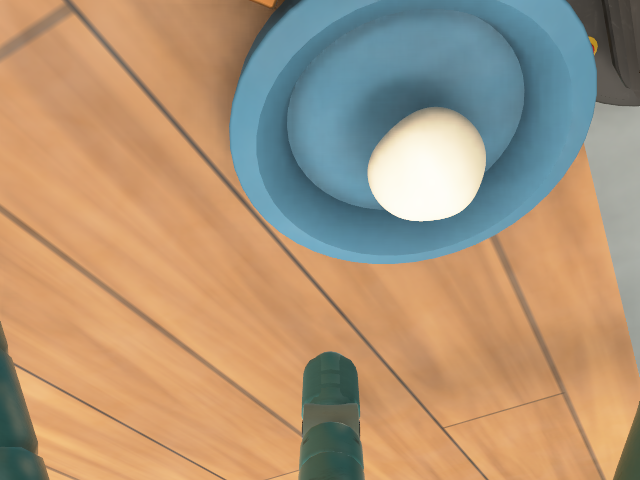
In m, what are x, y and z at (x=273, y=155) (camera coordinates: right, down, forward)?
(-0.021, -0.039, 0.258)

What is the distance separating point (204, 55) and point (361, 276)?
0.554 ft

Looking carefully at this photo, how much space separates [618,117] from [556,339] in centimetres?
103.1

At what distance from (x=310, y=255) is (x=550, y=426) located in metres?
0.333

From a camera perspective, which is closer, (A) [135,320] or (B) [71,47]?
(B) [71,47]

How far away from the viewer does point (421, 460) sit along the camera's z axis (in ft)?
1.838

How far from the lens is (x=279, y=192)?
27.0cm

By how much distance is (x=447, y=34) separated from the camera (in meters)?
0.238

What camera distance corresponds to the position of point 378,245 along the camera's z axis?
302mm

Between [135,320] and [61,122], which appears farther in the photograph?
[135,320]

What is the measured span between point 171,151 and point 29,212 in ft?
0.290

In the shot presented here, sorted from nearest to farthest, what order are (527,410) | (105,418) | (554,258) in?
(554,258)
(105,418)
(527,410)

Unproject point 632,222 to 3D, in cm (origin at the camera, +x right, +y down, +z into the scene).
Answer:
(83.2, -4.7, 150.5)

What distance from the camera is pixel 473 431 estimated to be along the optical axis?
0.522m

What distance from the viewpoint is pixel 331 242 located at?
0.965 feet

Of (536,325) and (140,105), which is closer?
(140,105)

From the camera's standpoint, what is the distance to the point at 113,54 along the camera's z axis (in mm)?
240

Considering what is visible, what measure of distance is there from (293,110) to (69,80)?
9.9cm

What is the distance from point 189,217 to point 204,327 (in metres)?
0.101

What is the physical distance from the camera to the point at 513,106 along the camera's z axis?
266 mm

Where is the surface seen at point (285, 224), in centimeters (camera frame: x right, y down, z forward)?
(-1.7, -0.8, 28.3)

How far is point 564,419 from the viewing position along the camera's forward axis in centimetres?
51.7

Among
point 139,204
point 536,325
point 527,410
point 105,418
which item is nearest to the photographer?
point 139,204
